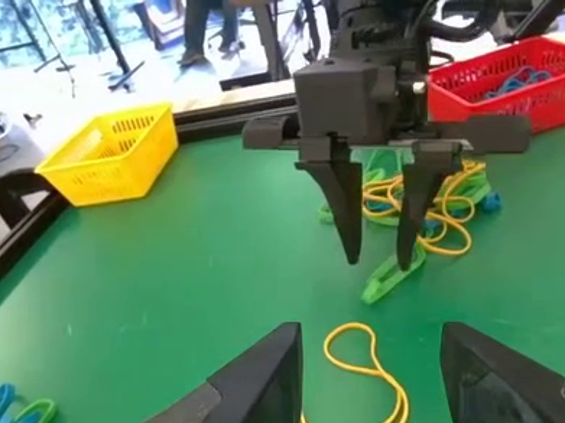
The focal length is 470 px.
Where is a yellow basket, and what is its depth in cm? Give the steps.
Pixel: (103, 168)
Edges: (38, 172), (177, 144)
Span in pixels = sqrt((177 - 38)^2 + (172 - 144)^2) = 142 px
Physical span ≈ 16.2 cm
Depth = focal length * physical span / span in pixels = 470 * 16.2 / 142 = 53.6 cm
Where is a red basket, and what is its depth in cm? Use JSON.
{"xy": [552, 100], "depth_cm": 43.0}
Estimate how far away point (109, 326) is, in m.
0.364
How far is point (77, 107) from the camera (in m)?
3.552
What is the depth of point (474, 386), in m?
0.086
